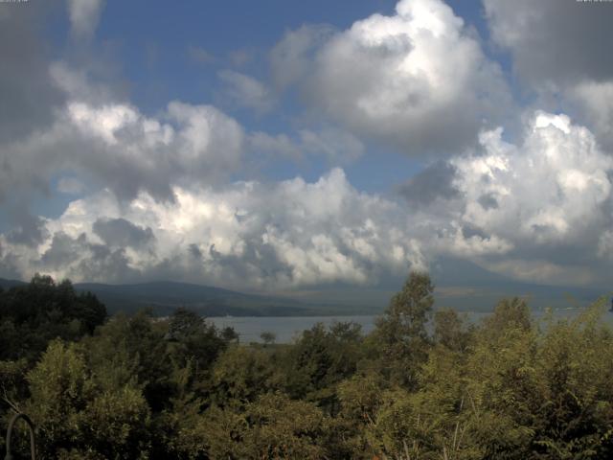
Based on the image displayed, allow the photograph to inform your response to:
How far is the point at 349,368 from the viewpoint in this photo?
152ft

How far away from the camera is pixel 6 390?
25.6 meters

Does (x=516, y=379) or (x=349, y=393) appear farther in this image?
(x=349, y=393)

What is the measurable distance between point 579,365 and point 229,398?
74.7 feet

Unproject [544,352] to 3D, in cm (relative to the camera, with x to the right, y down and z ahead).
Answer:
(623, 319, 1495)

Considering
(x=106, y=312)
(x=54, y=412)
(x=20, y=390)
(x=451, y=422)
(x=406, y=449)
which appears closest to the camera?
(x=406, y=449)

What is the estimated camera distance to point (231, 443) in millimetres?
19281

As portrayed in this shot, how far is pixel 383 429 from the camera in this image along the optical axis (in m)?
15.8

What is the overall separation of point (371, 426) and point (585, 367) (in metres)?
6.26

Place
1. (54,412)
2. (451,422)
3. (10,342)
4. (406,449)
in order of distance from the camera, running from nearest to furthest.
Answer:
(406,449)
(451,422)
(54,412)
(10,342)

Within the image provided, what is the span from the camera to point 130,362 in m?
31.7

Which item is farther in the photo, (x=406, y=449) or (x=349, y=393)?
(x=349, y=393)

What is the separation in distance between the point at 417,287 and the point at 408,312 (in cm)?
208

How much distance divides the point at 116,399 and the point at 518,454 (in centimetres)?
1413

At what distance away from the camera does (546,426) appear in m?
14.9

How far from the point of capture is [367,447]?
20688 mm

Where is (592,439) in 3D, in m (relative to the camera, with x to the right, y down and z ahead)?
(7.12, 5.21, 14.24)

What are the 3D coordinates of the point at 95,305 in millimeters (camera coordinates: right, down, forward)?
(-23013, 8193, 62281)

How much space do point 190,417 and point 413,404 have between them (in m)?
16.2

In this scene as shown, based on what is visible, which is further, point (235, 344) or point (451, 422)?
point (235, 344)

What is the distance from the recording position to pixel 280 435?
712 inches

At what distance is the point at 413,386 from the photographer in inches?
1569

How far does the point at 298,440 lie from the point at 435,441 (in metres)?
4.37
